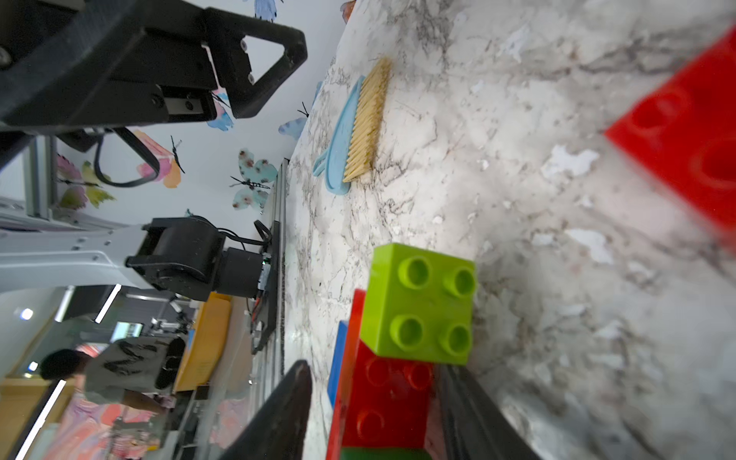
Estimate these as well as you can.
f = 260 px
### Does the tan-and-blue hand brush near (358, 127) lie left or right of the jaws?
Looks like left.

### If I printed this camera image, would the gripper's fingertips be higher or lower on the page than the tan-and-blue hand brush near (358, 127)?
The gripper's fingertips are lower in the camera image.

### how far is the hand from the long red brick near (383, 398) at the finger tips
Estimated at 1.0 centimetres.

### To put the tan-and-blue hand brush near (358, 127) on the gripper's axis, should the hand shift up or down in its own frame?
It's up in the gripper's frame.

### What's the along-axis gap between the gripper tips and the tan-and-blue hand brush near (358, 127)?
Estimated 19.1 centimetres.

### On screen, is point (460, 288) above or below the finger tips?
In the frame, point (460, 288) is above the finger tips.

